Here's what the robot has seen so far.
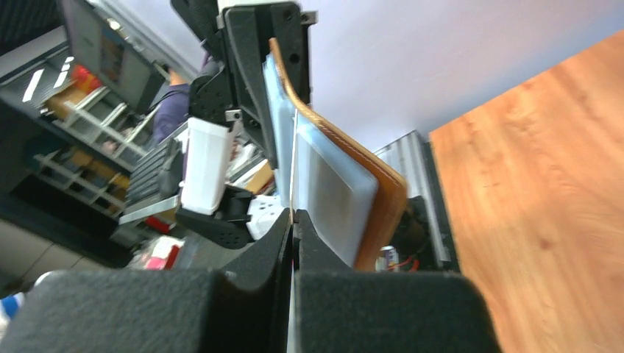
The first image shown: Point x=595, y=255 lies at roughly 37.5 cm from the camera.
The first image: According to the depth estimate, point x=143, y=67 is 56.6 cm from the camera.
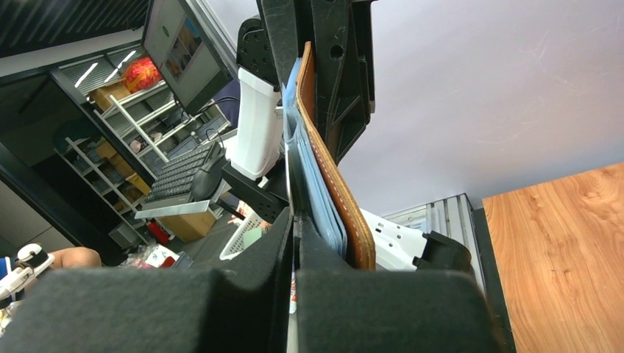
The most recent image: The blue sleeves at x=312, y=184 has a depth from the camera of 12.7 cm.
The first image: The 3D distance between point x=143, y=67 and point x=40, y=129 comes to 448.3 cm.
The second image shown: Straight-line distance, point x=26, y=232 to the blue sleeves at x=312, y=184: 432.6 cm.
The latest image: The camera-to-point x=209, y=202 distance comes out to 53.7 cm.
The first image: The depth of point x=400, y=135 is 77.9 cm.
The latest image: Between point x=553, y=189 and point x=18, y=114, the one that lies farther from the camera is point x=18, y=114.
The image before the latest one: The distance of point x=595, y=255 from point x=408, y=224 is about 22.2 cm.
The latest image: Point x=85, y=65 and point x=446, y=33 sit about 478.4 cm from each other.
